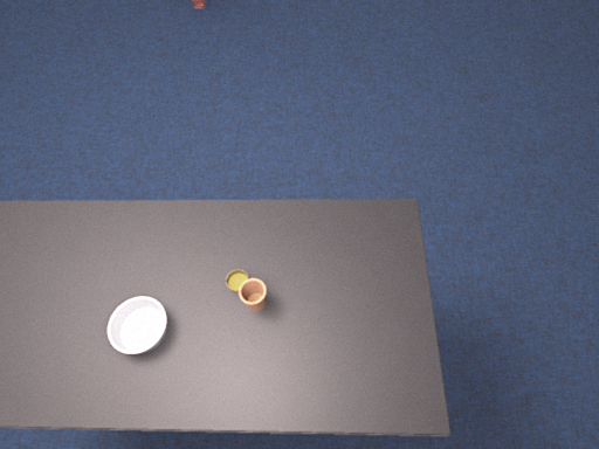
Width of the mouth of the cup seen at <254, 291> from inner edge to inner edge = 2.3 inches
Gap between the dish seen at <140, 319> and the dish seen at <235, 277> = 6.5 inches
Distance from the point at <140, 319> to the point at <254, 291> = 11.7 inches
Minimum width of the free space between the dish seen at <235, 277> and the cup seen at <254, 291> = 0.7 inches
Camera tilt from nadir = 30 degrees
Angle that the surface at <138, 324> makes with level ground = 0 degrees
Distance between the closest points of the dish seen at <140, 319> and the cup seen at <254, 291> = 7.5 inches
